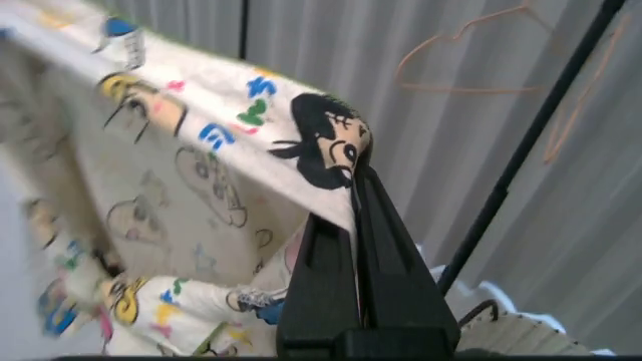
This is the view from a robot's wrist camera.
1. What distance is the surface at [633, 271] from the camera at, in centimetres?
~101.7 centimetres
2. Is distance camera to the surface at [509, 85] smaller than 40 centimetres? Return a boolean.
false
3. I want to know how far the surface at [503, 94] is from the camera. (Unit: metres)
~1.048 metres
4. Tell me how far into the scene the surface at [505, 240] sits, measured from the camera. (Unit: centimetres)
~118.3 centimetres
